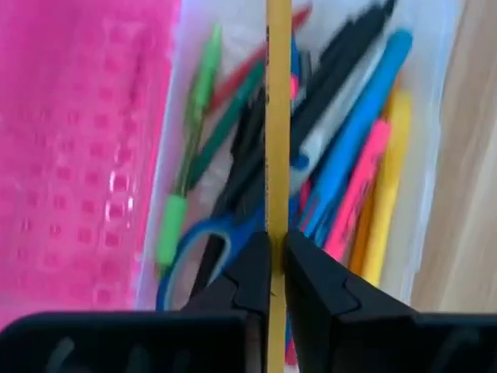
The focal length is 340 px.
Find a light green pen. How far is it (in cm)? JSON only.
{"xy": [203, 83], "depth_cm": 18.1}
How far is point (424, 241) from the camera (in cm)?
19.4
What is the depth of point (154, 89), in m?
0.200
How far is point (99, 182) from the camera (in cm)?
19.8
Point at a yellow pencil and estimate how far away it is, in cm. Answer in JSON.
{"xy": [399, 112], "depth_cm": 16.8}
